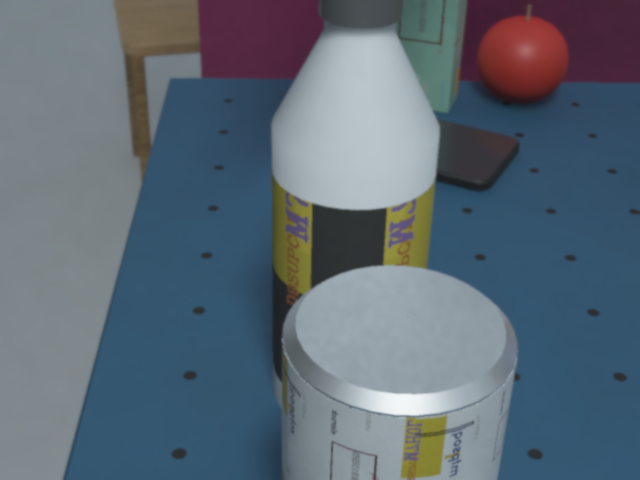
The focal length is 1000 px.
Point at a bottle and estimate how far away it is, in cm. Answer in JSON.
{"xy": [350, 159], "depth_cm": 35.6}
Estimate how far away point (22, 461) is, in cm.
167.9
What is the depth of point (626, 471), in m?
0.412
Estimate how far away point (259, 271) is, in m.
0.530
